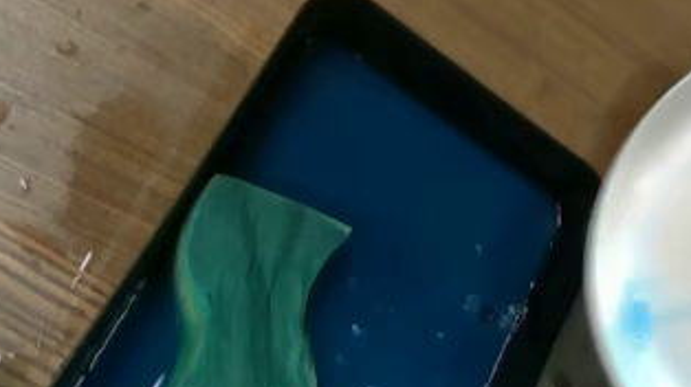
Operator: How far does the camera sit from point x=601, y=69, in inches? Digits only.
Robot: 16.9
Operator: What's the depth of point x=423, y=198 in this frame, in inches? Digits only.
Robot: 14.6
Operator: Camera distance of point x=276, y=346, in inches? Digits only.
Robot: 12.2
Operator: How far into the scene is point x=42, y=209, counting from the camera, in inches? Digits only.
Robot: 12.6
Operator: Tell me the distance from the viewpoint to point x=425, y=304. In inches, please. Digits only.
Robot: 14.2
Operator: Please tell me the depth of point x=575, y=339 as seen from the camera. In inches, please. Digits only.
Robot: 15.1
Operator: Checking: how far is point x=601, y=69 from point x=423, y=198, in inches? Digits only.
Robot: 6.0
